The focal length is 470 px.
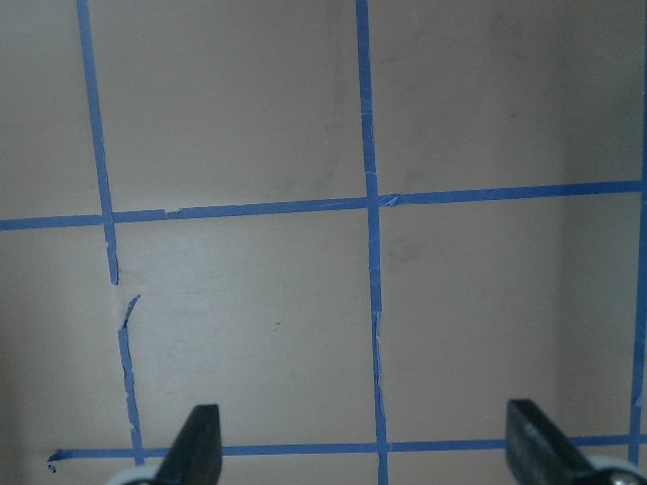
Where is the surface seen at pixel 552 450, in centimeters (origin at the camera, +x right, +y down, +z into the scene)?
(5.5, 5.2, 11.6)

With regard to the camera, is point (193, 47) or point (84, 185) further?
point (84, 185)

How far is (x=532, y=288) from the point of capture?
42.5 cm

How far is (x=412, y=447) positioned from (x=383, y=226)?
220mm

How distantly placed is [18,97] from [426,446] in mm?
504

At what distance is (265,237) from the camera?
0.43m

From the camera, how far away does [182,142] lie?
42.1 cm

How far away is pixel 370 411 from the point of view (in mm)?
454

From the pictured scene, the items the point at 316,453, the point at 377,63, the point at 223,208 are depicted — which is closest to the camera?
the point at 377,63

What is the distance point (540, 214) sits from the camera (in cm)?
41.4

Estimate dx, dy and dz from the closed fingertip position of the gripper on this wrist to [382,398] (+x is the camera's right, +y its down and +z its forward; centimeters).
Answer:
(4.0, 9.4, 29.2)

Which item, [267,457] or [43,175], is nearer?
[43,175]

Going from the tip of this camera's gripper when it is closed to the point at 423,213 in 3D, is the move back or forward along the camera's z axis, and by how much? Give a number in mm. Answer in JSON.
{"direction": "forward", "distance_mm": 260}

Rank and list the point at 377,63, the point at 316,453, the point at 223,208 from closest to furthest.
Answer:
the point at 377,63
the point at 223,208
the point at 316,453

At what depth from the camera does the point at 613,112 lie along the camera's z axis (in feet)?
1.30

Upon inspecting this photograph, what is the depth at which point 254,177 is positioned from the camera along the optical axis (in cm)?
42.3

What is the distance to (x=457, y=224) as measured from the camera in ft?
1.38

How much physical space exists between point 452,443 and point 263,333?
213 mm

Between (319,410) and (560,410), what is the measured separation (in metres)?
0.23

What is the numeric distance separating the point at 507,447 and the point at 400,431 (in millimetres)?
335

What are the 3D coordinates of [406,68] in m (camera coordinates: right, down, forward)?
(0.066, -0.147, 0.400)

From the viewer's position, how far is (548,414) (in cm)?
44.4

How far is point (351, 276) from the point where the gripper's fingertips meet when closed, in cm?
27.5

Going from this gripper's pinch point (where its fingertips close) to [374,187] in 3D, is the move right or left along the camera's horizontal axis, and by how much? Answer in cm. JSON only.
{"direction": "right", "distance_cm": 2.9}

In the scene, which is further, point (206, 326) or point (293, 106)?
point (206, 326)

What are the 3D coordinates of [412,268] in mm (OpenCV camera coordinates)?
(76, 27, 429)

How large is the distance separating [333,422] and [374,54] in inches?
13.61
